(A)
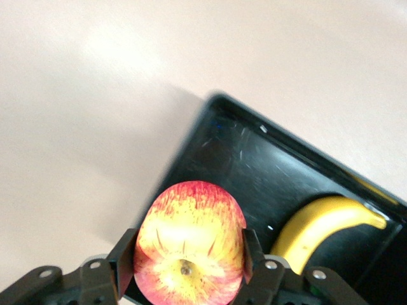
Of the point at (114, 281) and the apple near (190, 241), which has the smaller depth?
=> point at (114, 281)
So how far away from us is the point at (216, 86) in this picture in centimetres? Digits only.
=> 32.5
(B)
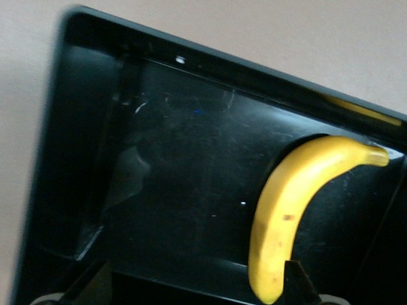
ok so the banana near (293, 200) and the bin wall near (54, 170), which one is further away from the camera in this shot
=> banana
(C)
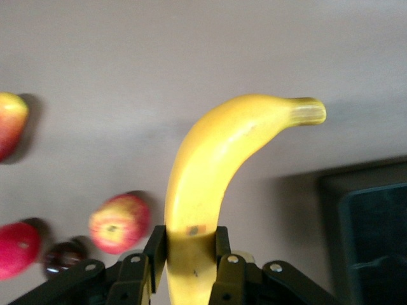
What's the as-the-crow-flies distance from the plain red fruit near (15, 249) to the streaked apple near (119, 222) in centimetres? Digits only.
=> 16.3
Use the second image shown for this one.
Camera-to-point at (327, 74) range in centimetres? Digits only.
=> 27.4
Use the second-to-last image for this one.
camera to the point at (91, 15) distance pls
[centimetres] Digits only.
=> 17.5
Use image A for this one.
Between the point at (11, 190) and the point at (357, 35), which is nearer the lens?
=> point at (357, 35)
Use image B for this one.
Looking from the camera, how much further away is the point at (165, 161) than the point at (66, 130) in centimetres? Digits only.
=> 7.7
